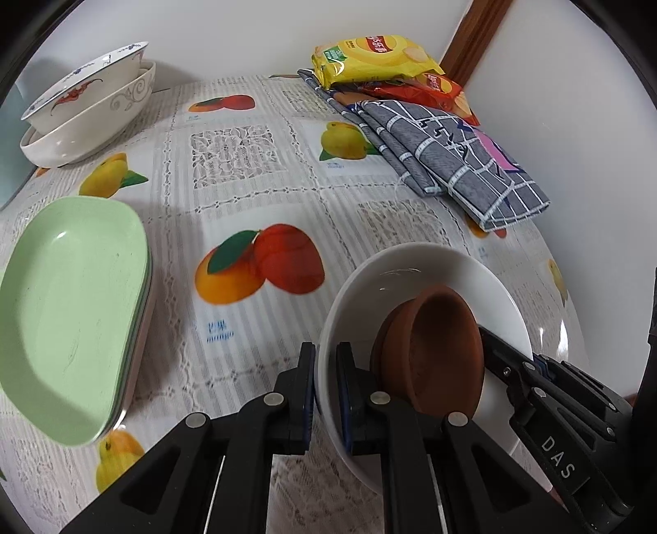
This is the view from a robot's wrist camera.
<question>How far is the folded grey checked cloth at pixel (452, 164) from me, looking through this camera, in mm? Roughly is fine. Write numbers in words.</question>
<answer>One hundred eighty-four millimetres</answer>
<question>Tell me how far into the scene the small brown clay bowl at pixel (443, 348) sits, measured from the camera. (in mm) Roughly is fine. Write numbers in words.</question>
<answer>One hundred twenty-four millimetres</answer>
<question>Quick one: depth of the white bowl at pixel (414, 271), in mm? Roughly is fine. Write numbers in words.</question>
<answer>One hundred twenty-two millimetres</answer>
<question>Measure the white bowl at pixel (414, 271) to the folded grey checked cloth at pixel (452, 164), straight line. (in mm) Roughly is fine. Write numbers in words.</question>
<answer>One hundred thirty-six millimetres</answer>
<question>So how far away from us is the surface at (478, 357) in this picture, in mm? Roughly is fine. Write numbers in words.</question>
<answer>One hundred fifteen millimetres</answer>
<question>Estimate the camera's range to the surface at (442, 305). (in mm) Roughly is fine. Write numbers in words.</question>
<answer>One hundred eighteen millimetres</answer>
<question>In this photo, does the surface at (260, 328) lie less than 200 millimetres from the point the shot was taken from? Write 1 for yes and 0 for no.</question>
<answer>1</answer>
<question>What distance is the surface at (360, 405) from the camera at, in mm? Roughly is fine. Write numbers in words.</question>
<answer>Seventy-four millimetres</answer>
